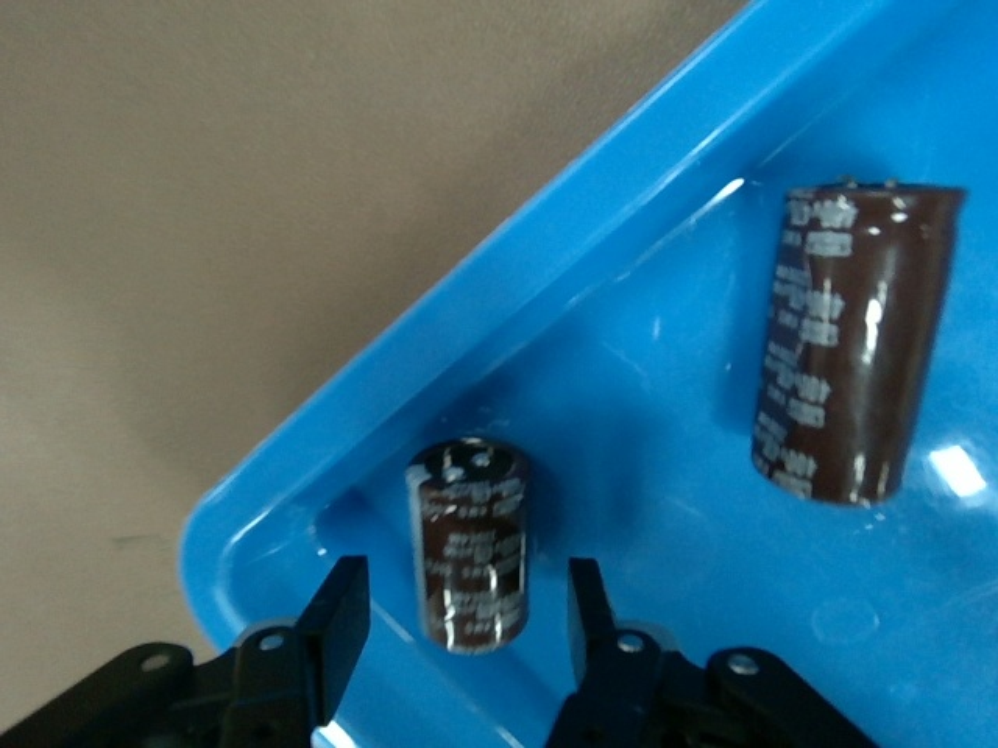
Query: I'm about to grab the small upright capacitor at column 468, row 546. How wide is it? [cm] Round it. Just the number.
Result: 3
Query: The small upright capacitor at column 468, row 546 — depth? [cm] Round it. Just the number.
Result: 13
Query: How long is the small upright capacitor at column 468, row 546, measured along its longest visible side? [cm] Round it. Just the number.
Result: 5
